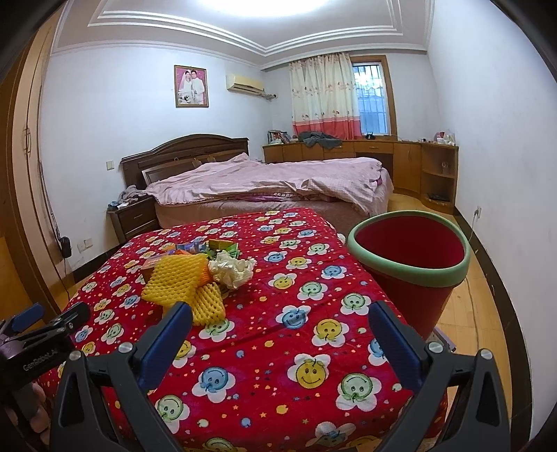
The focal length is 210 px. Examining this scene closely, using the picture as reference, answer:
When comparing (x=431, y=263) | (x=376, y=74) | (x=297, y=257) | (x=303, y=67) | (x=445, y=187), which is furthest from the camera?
(x=303, y=67)

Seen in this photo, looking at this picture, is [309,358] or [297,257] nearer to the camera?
[309,358]

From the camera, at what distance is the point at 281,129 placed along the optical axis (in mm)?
3741

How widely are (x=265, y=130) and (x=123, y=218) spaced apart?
3114 mm

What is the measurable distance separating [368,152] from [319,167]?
61.48 inches

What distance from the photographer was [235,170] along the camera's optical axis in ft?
8.09

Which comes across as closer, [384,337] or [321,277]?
[384,337]

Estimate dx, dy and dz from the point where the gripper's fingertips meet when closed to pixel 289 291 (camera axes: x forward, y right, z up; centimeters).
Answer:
(14.3, 1.2, -2.8)

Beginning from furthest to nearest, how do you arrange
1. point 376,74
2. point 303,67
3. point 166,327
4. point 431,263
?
1. point 303,67
2. point 376,74
3. point 431,263
4. point 166,327

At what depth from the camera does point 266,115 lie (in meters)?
3.65

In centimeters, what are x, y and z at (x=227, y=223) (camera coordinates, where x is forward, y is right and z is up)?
(56.5, -13.9, 5.1)

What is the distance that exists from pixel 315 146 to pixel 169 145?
2.24 meters

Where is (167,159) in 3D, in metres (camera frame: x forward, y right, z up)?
(2.138, -1.307, 0.973)

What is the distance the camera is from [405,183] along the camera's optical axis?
261.6 centimetres

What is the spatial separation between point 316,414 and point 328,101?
393.6 centimetres

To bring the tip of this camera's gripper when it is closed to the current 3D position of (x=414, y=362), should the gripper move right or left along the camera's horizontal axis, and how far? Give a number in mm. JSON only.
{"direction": "right", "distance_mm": 48}

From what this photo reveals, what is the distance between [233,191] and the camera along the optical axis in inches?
52.10

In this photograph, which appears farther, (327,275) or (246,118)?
(246,118)

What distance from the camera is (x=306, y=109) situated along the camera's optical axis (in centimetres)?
330.4

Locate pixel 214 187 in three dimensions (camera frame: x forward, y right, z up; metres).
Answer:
(1.497, -0.474, 0.400)

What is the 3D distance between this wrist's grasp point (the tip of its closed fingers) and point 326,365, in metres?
0.09

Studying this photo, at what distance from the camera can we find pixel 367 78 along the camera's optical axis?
2.64 metres

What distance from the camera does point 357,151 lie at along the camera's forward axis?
2.94 m

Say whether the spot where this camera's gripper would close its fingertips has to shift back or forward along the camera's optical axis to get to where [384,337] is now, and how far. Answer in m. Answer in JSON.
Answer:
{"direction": "back", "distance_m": 0.044}

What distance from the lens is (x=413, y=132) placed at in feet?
8.41

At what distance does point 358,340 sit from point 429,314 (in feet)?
0.71

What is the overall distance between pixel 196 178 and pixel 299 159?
6.506 feet
